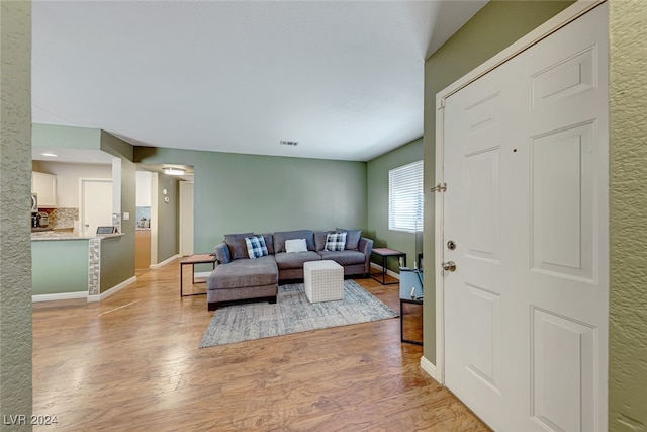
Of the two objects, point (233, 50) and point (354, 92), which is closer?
point (233, 50)

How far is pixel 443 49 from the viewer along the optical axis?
176 cm

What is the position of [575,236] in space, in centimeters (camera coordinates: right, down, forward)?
(109, 9, 103)

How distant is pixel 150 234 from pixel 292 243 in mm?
3356

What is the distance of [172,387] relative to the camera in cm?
174

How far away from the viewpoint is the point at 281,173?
515 centimetres

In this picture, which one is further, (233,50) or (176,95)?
(176,95)

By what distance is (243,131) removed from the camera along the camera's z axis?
141 inches

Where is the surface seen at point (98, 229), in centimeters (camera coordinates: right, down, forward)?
(-356, 21, 377)

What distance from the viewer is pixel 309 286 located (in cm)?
341

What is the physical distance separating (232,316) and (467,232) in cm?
272

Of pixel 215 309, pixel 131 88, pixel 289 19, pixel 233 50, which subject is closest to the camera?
pixel 289 19

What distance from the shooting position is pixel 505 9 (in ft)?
4.33

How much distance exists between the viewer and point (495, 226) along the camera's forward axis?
4.48ft

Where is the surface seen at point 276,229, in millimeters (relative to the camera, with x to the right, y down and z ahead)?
(-1018, 285, 5152)

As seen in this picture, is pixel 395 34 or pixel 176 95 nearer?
pixel 395 34

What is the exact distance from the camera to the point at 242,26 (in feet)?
5.22

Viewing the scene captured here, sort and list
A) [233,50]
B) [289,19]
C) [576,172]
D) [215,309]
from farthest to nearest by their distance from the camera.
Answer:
1. [215,309]
2. [233,50]
3. [289,19]
4. [576,172]

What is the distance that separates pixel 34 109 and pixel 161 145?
159cm

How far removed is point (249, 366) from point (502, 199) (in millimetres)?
2203

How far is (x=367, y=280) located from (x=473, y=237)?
3176 millimetres

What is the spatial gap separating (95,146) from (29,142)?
384 centimetres

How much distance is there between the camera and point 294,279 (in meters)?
4.33
